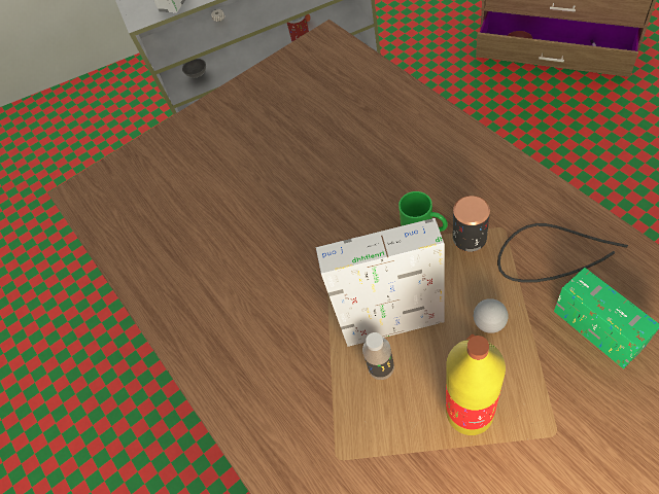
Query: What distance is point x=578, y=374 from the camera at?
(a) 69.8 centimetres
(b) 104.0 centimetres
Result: b
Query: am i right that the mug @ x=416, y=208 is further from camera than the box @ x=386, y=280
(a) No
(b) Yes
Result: b
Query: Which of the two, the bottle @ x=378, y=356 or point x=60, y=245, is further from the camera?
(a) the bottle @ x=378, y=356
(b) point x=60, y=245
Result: b
